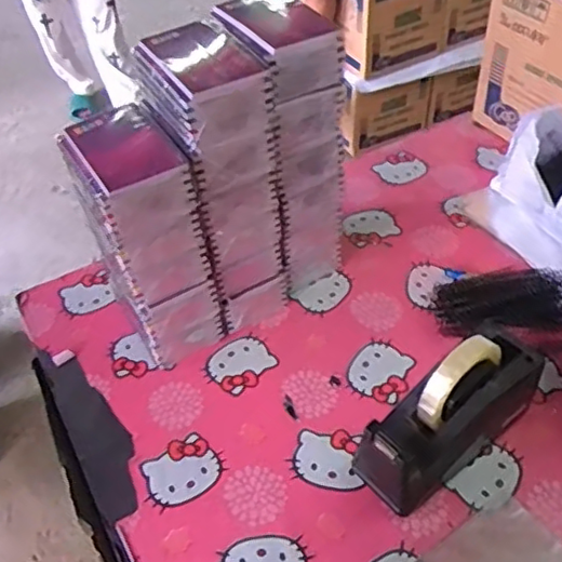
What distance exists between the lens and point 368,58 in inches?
91.25

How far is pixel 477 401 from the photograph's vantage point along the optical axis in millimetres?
662

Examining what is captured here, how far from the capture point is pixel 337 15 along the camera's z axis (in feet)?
7.700

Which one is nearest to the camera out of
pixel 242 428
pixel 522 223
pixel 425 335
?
pixel 242 428

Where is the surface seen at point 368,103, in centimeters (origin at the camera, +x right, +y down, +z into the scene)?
(32.0, -65.5, 248.9)

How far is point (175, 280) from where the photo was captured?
0.750m

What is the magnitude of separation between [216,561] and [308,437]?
0.170 meters

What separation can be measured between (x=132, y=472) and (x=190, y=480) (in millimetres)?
66

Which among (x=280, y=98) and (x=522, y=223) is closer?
(x=280, y=98)

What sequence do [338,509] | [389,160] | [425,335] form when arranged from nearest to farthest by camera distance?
[338,509] < [425,335] < [389,160]

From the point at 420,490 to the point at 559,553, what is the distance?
0.140 metres

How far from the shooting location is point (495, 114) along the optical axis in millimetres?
1135

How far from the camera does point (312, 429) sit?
761 mm

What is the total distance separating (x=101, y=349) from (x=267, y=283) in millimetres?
234

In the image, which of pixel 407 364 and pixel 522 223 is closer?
pixel 407 364

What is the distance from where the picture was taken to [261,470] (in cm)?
72.3

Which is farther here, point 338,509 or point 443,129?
point 443,129

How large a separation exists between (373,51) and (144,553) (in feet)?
6.620

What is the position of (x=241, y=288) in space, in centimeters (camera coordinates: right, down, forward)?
(-5.0, 0.9, 83.6)

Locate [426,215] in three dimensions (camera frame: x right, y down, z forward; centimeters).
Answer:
(21.9, -9.8, 101.2)

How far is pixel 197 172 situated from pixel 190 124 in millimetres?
52

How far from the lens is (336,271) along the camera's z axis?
93.9cm

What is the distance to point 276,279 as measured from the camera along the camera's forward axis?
0.872 metres
